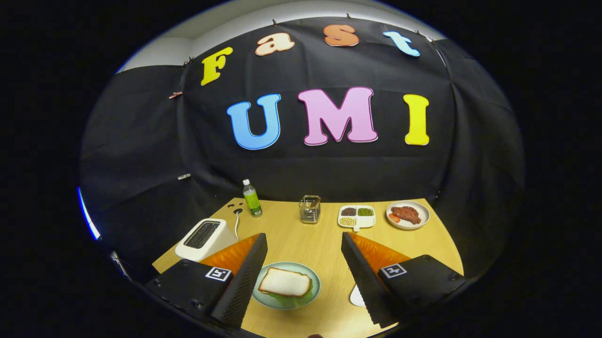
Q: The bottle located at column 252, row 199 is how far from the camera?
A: 69.2 centimeters.
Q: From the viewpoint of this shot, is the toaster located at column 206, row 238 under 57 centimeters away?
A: Yes.
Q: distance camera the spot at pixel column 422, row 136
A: 58.9 centimeters.
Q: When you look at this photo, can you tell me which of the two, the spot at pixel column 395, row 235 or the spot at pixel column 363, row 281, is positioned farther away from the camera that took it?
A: The spot at pixel column 395, row 235.
